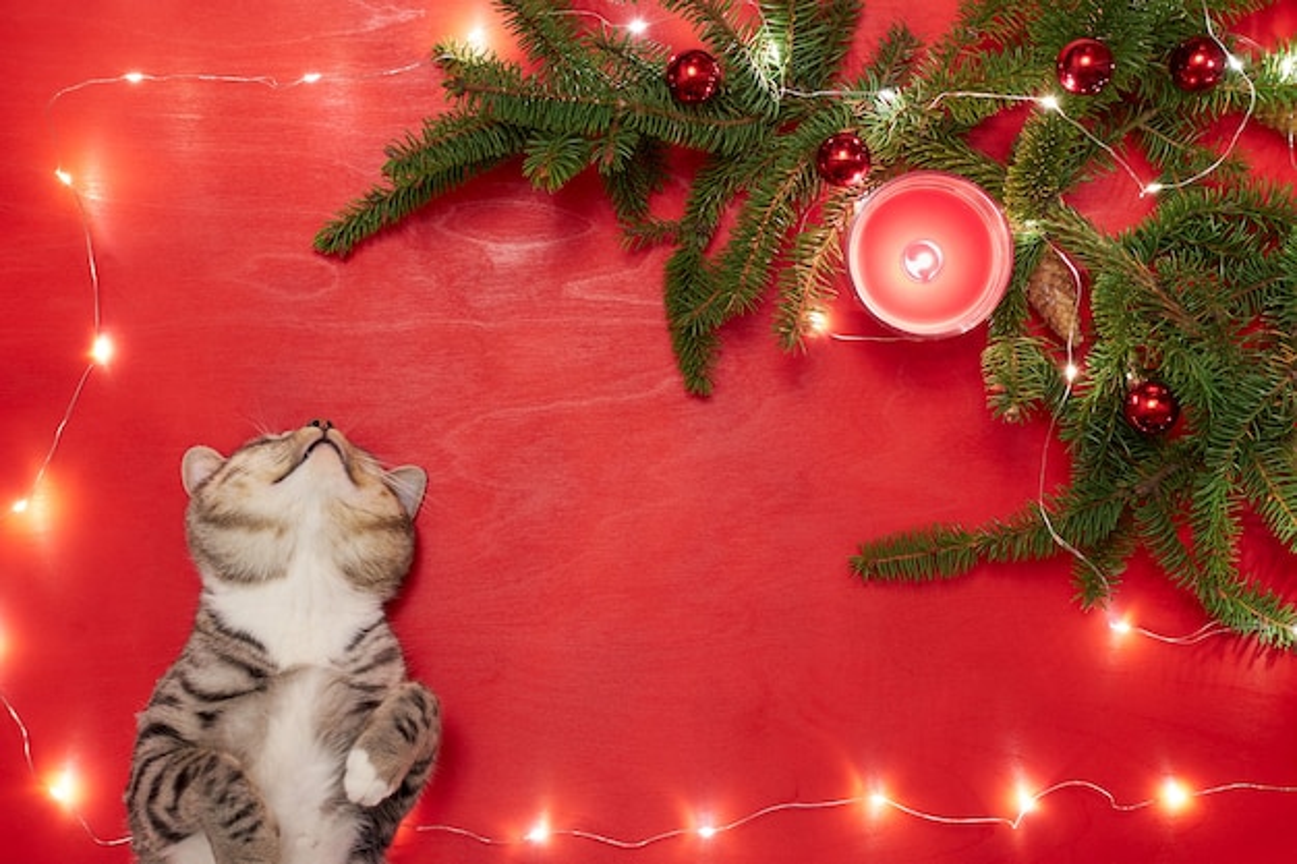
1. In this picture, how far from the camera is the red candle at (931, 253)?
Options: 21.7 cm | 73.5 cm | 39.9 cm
73.5 cm
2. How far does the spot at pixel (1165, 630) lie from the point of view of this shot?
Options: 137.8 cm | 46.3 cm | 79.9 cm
79.9 cm
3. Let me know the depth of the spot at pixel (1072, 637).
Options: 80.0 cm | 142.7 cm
80.0 cm
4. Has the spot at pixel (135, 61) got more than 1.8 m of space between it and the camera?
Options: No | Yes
No
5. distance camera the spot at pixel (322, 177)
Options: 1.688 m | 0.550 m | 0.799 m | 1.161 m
0.799 m
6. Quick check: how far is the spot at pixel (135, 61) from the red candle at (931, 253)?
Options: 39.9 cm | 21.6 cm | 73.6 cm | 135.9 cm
39.9 cm
